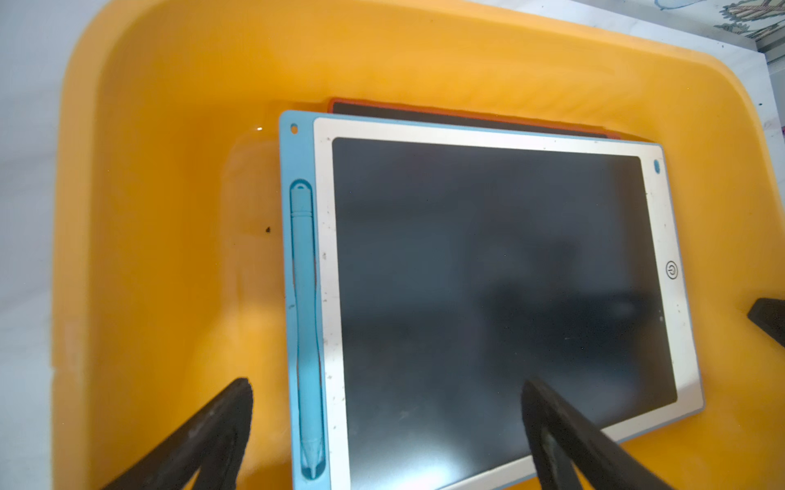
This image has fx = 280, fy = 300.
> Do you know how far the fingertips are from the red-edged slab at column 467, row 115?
That's about 16 cm.
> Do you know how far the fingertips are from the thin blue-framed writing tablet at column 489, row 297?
That's about 8 cm.
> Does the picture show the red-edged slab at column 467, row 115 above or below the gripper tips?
The red-edged slab at column 467, row 115 appears above the gripper tips in the picture.
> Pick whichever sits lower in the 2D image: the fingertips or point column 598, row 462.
Point column 598, row 462 is lower in the 2D image.
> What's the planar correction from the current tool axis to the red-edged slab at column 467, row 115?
The gripper should go 5 cm to the right and 7 cm up.
